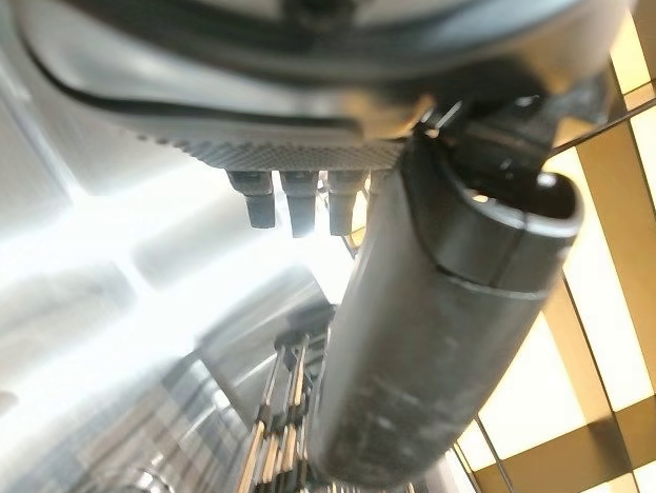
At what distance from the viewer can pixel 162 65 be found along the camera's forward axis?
4.7 centimetres

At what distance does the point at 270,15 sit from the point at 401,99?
2.2cm

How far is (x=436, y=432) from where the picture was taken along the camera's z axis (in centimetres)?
6.4

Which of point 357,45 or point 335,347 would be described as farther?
point 335,347

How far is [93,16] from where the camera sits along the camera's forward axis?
0.139ft

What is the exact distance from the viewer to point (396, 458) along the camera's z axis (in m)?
0.07

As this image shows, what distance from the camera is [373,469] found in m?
0.07

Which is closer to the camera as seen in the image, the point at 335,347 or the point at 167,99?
the point at 167,99

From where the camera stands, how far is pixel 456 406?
0.198 feet

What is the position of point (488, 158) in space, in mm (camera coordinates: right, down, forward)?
(27, -15, 52)

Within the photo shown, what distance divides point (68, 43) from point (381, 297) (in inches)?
2.34

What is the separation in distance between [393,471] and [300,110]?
8.0 cm

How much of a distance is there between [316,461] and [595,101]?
4.08 inches

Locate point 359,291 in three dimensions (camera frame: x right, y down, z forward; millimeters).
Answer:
(6, 9, 65)

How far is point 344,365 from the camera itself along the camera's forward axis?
0.07 metres

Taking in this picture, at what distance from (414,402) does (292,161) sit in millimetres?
62

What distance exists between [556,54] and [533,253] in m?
0.03

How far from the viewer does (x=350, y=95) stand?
50 millimetres

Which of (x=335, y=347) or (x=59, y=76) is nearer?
(x=59, y=76)

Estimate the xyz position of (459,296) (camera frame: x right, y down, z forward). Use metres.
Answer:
(0.021, 0.008, 0.049)

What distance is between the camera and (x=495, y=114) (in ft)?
0.17
